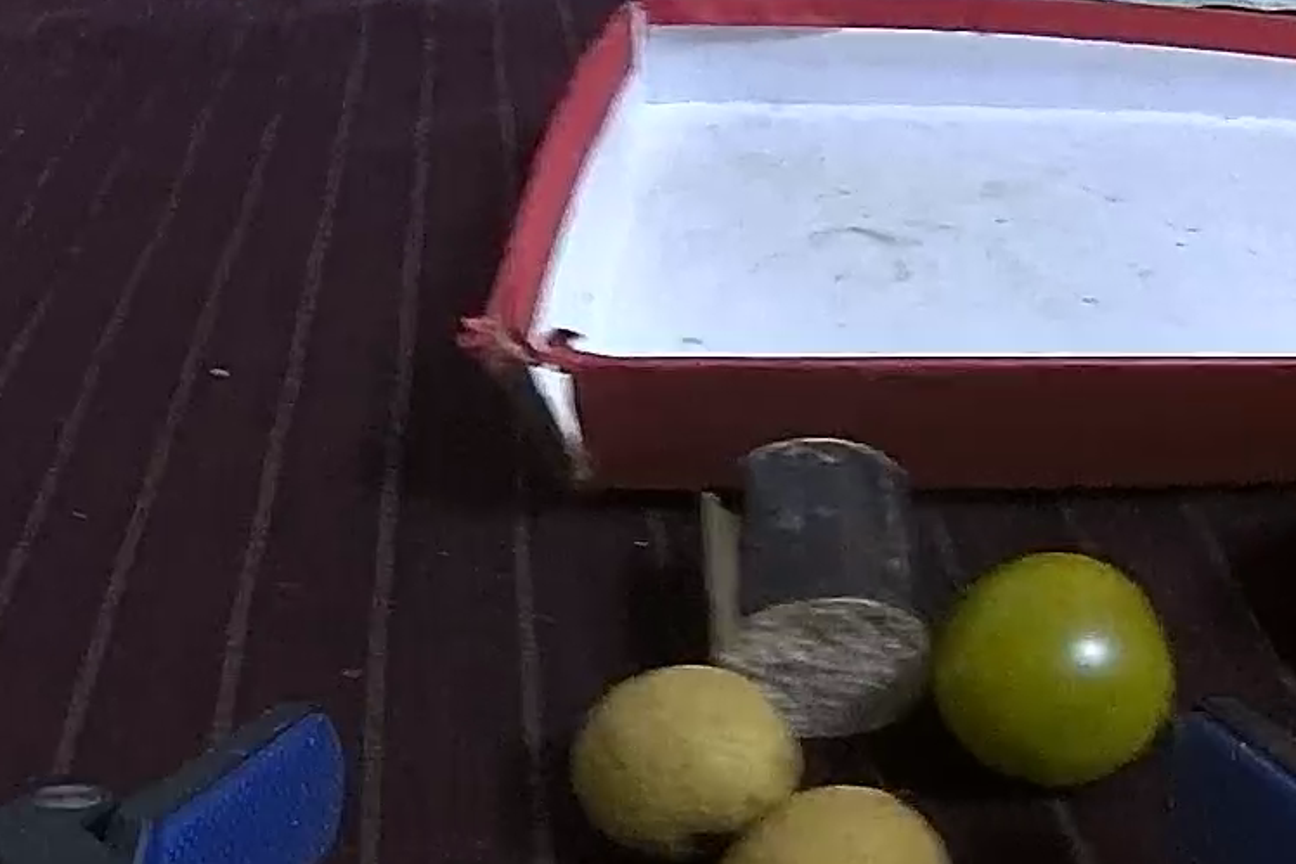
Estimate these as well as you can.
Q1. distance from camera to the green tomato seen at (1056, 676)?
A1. approx. 17.0 centimeters

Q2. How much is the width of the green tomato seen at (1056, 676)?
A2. approx. 3.4 centimeters

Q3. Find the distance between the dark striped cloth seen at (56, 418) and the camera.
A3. approx. 25.6 centimeters

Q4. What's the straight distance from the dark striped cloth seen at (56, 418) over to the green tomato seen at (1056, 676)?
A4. approx. 21.5 centimeters

